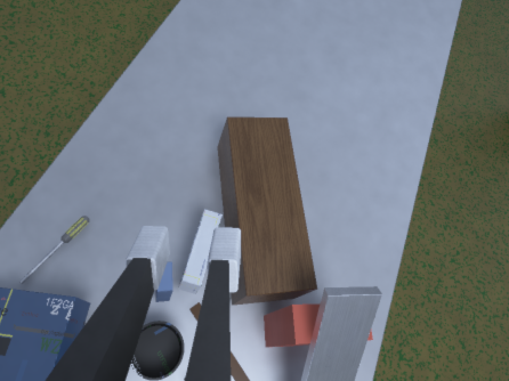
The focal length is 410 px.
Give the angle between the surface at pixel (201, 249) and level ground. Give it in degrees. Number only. 0
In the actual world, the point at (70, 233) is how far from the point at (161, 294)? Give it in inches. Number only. 6.1
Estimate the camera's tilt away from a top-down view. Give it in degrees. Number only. 25
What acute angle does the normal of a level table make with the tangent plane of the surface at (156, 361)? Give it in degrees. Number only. 90
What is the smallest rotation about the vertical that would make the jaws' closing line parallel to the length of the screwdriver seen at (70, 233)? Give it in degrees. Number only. 56
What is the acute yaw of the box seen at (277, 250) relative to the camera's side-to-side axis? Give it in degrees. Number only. 83
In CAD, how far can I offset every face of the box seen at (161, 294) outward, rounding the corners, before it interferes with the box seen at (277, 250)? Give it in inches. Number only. 3.2
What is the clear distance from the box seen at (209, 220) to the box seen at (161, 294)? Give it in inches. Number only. 0.5
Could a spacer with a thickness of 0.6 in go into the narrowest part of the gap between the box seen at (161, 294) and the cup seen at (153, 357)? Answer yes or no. yes
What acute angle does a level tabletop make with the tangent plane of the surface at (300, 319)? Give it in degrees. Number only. 0
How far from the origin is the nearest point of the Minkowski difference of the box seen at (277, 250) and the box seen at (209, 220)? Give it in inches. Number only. 0.6
